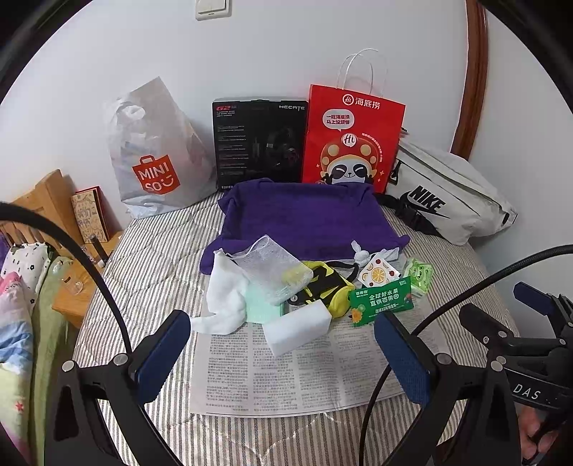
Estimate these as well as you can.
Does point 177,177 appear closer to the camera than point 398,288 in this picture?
No
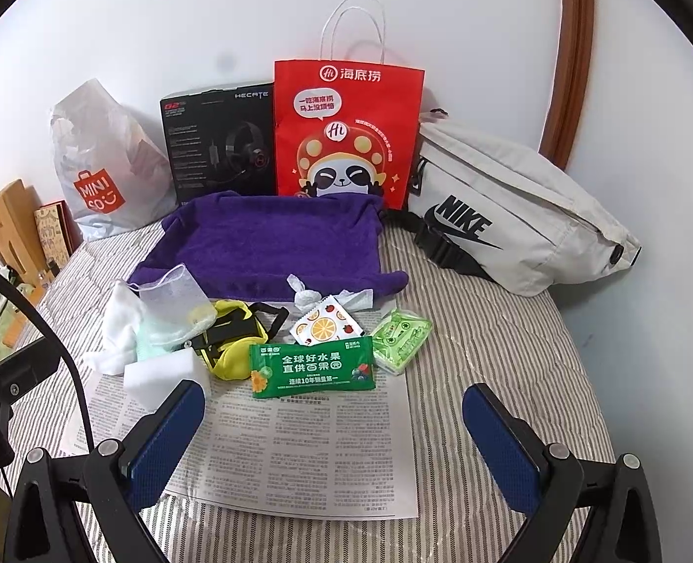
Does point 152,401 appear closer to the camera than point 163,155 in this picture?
Yes
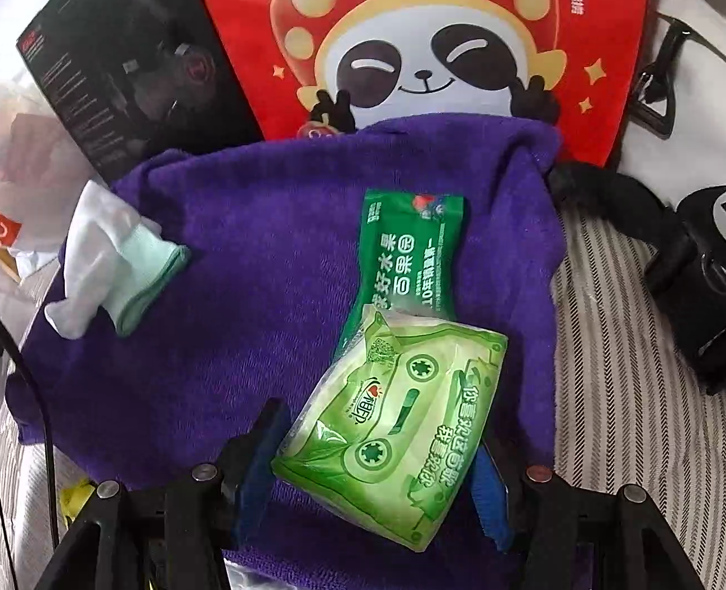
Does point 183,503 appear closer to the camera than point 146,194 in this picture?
Yes
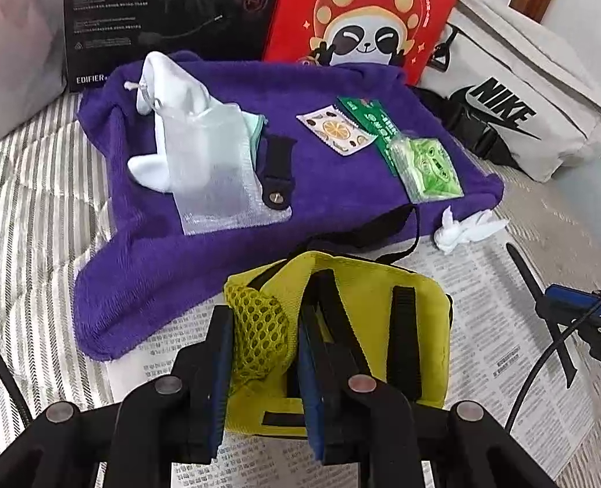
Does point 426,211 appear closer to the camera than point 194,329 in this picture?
No
